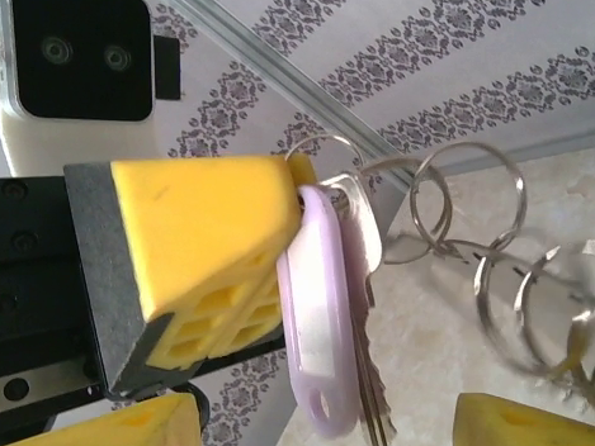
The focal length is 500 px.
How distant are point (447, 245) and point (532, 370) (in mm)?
237

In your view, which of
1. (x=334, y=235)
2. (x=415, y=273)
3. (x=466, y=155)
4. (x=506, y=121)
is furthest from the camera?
(x=466, y=155)

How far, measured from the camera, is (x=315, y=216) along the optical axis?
93 millimetres

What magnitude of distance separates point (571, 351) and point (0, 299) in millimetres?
454

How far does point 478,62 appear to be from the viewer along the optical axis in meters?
0.603

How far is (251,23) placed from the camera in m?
0.784

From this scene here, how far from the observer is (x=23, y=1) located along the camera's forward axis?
0.476ft

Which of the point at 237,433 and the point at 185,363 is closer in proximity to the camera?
the point at 185,363

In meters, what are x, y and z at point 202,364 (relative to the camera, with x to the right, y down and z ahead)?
(-0.026, 0.039, 0.140)

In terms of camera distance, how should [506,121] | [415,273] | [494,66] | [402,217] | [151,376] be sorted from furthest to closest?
[402,217]
[415,273]
[506,121]
[494,66]
[151,376]

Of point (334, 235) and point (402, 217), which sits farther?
point (402, 217)

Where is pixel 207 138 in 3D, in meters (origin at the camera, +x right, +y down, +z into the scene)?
(-0.141, -0.133, 0.799)

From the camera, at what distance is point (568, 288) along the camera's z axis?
0.476 metres

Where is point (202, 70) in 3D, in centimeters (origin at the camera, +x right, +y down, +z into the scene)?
(-15.0, -24.2, 80.0)

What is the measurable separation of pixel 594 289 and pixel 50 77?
47.5 cm

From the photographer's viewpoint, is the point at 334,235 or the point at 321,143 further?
the point at 321,143

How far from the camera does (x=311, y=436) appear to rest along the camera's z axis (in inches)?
27.54

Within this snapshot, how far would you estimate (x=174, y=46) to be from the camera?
0.605 feet

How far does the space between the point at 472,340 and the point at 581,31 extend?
344mm

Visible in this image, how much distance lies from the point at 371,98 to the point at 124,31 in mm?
669

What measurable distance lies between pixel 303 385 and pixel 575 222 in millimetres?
513

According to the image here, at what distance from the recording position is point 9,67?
0.147m

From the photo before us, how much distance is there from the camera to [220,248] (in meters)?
0.098
